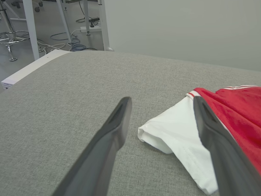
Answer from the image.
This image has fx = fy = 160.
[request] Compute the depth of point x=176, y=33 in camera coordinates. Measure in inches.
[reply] 22.9in
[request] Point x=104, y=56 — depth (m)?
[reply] 0.431m
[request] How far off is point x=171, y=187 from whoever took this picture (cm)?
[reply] 17.0cm
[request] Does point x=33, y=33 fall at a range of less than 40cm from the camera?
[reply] No
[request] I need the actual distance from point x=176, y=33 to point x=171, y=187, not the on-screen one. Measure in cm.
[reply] 55.9cm
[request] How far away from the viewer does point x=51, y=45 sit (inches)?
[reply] 55.1in
